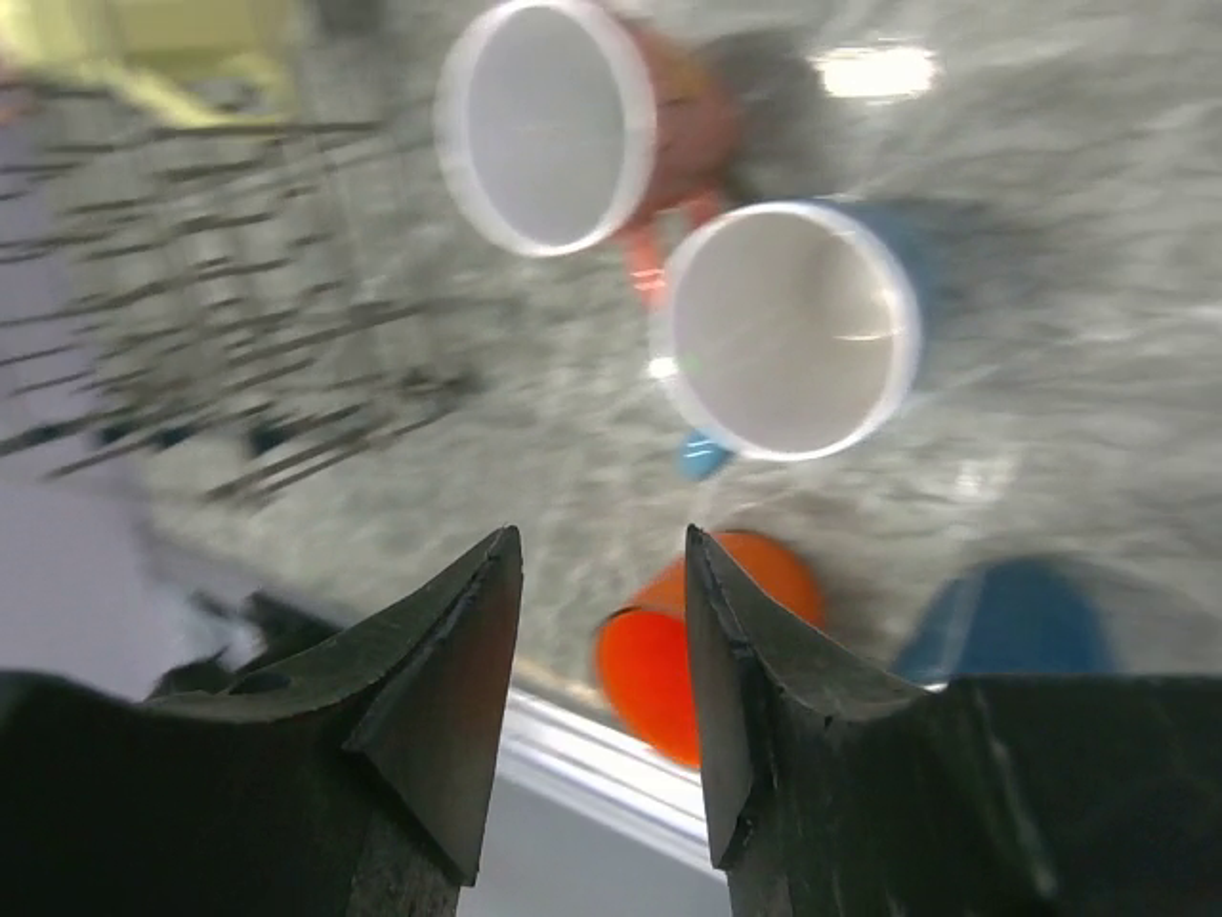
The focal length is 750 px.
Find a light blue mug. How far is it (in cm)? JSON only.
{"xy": [787, 333], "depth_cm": 28.8}
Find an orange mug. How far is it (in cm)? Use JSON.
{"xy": [642, 639], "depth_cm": 37.0}
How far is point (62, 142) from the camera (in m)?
0.598
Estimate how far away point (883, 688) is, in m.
0.074
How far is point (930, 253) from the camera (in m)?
0.295
